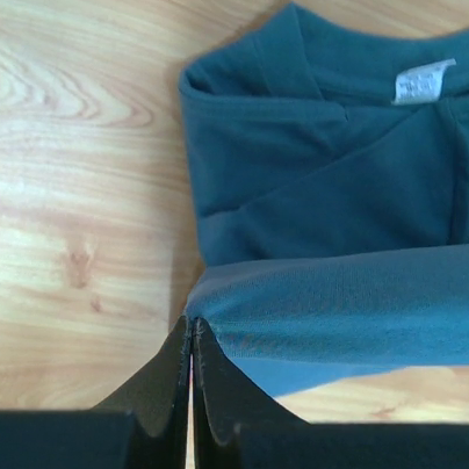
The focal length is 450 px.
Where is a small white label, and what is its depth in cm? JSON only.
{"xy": [417, 85], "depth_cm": 25.3}
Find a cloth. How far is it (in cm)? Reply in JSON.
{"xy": [311, 167], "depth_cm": 27.0}
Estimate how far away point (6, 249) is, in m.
0.27
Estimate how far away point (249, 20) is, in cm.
23.3
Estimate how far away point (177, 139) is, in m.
0.26
